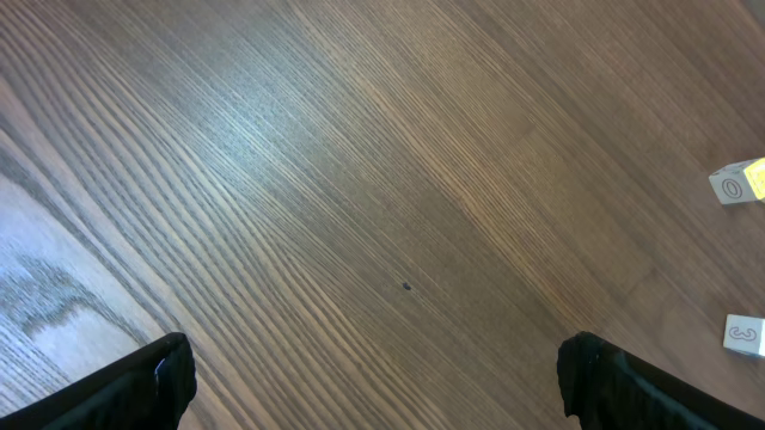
The left/right gap between the gripper fingers and the white cube at (745, 327) measures 0.313 m to the right.
Ignoring sideways offset, the white cube at (745, 327) is ahead of the fingertips along the gripper's axis by 0.186 m.
